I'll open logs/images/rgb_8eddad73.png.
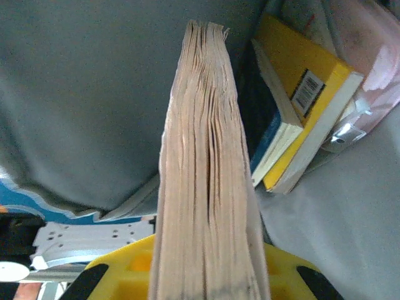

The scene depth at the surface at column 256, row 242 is 6 centimetres.
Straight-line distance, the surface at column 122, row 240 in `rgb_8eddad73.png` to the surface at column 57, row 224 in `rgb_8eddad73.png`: 12 centimetres.
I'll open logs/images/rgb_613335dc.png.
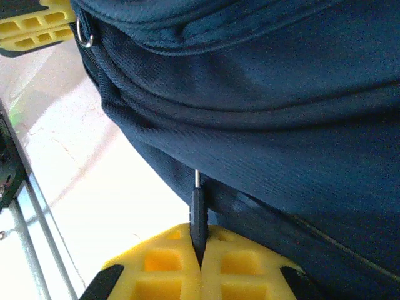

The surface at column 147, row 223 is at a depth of 16 centimetres.
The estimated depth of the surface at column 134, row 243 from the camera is 17 centimetres.
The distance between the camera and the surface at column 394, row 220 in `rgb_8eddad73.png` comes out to 22 centimetres.
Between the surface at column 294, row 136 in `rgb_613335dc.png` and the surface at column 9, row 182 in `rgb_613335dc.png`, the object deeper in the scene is the surface at column 9, row 182 in `rgb_613335dc.png`.
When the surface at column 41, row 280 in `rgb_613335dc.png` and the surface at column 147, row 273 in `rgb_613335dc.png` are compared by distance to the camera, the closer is the surface at column 147, row 273 in `rgb_613335dc.png`.
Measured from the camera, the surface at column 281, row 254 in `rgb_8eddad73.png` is 7 centimetres away.
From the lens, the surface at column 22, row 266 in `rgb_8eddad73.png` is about 38 centimetres away.
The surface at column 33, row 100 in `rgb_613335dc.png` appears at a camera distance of 30 centimetres.
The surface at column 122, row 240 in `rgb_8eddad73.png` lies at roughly 43 centimetres from the camera.
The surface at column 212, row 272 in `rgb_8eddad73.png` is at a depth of 5 centimetres.
